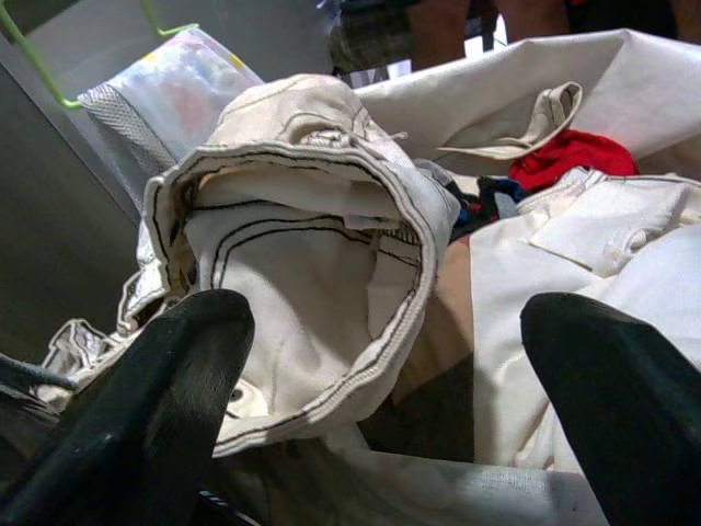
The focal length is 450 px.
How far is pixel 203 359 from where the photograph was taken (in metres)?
0.08

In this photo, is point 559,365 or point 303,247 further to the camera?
point 303,247

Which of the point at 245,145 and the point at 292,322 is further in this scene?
the point at 292,322

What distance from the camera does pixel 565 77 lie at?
37.5 centimetres

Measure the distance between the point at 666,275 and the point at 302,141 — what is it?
6.60 inches

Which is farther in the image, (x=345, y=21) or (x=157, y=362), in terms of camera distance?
(x=345, y=21)

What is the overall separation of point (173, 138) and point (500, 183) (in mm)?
278

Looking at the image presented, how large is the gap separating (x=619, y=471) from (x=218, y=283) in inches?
6.15

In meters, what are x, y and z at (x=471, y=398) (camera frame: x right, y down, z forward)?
(0.054, 0.065, 0.213)

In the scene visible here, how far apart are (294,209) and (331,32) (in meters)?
1.02

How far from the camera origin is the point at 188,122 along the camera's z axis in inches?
15.93

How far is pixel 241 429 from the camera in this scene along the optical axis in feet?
0.47

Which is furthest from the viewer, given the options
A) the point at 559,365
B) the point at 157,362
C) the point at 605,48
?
the point at 605,48

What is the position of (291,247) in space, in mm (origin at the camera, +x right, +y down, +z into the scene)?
(-27, -6, 181)

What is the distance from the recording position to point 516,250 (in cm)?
24.7

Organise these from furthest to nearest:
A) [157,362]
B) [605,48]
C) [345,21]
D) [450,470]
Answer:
[345,21] → [605,48] → [450,470] → [157,362]

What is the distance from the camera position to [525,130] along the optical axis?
403 millimetres

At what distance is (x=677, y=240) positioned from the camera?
215 mm

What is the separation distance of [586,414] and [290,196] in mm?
116

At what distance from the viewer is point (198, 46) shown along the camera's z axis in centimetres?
44.8

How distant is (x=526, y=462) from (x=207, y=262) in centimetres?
15.2

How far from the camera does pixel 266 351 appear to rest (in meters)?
0.17

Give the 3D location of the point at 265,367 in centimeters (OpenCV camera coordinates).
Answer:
(-3.5, 4.0, 16.8)
